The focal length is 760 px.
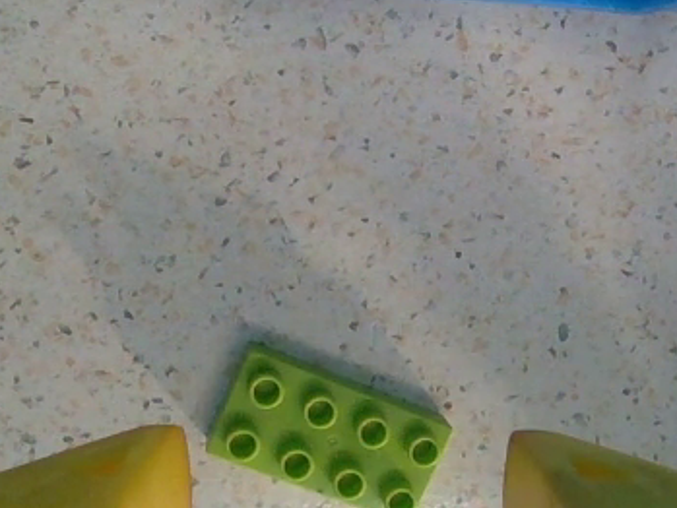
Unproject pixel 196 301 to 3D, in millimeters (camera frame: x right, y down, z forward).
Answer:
(-39, 13, 212)

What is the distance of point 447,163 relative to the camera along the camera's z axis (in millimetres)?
216

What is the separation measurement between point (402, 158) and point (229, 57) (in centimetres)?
5.6

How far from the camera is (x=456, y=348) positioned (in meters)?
0.227

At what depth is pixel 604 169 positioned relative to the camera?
0.224m

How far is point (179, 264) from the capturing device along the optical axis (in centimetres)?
21.0

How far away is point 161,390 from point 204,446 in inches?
0.81

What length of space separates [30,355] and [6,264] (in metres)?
0.026

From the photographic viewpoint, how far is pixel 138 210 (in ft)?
0.673

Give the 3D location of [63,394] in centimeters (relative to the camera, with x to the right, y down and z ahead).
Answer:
(-7.6, 3.9, 21.1)

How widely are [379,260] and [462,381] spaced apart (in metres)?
0.045

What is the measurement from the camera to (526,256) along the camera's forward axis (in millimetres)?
225

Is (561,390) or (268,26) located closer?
(268,26)

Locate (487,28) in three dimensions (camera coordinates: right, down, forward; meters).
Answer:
(0.043, -0.064, 0.211)

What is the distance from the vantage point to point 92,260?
206 mm

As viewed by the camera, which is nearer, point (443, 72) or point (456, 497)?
point (443, 72)

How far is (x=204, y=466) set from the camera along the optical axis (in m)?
0.220

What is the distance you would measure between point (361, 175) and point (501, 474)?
0.102 m

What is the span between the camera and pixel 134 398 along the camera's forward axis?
0.703 feet

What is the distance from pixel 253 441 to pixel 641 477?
0.147 metres

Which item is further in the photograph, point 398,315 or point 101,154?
point 398,315
